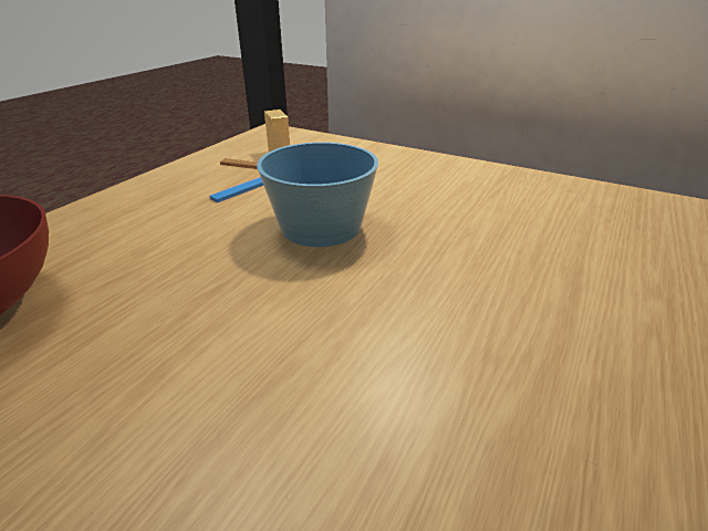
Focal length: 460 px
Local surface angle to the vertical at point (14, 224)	22°
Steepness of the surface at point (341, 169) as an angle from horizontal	77°
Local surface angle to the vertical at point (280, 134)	0°
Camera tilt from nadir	57°
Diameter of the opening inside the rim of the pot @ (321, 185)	11.4 centimetres
